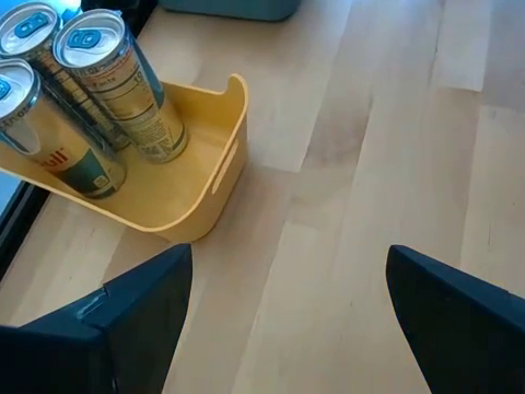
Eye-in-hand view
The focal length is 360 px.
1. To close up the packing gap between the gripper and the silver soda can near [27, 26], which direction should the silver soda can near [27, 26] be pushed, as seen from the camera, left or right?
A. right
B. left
A
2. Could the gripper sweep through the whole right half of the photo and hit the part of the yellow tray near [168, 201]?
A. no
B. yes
A
